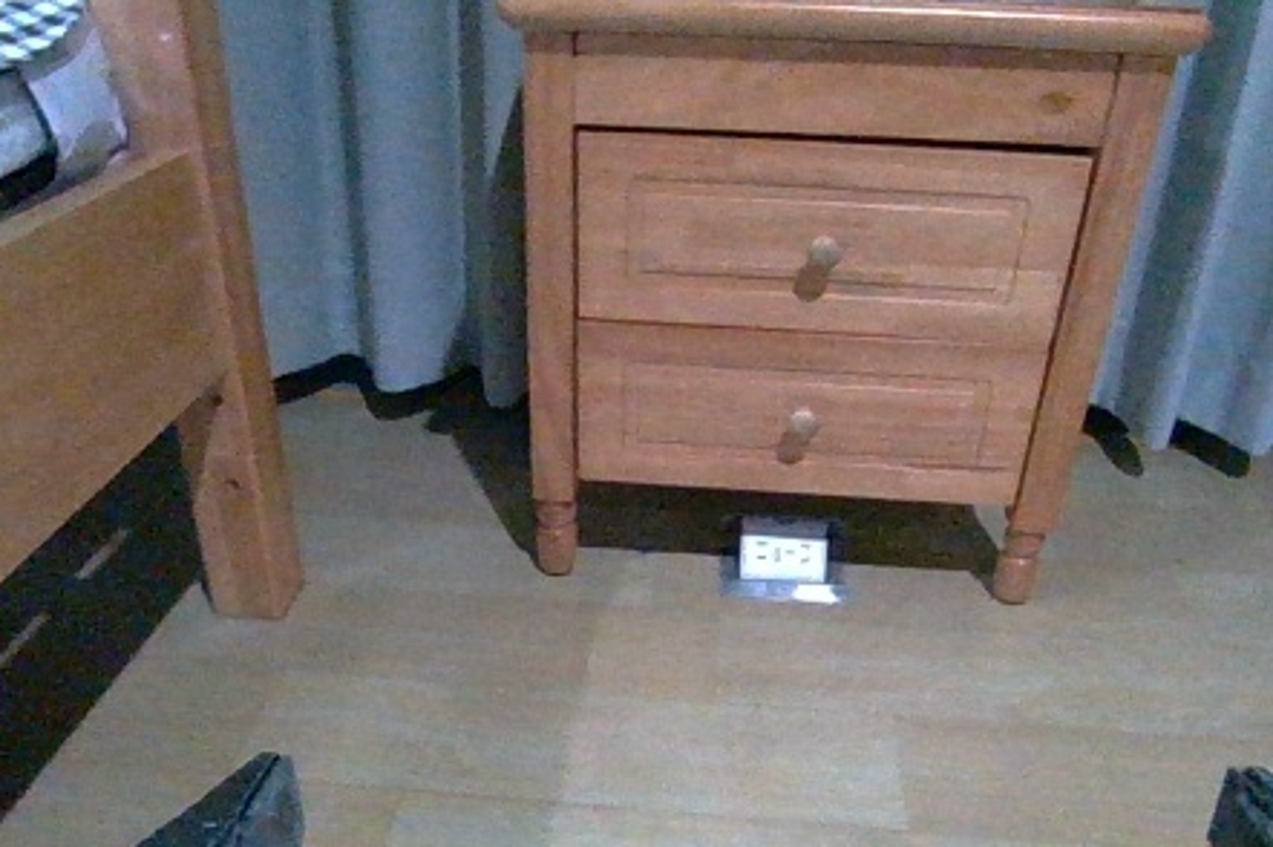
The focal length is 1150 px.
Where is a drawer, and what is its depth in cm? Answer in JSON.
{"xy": [704, 229], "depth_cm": 86.8}
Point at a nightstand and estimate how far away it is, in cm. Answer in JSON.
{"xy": [833, 203], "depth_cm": 85.2}
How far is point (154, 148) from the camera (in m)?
0.752
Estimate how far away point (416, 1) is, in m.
1.033
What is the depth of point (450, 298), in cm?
121.5
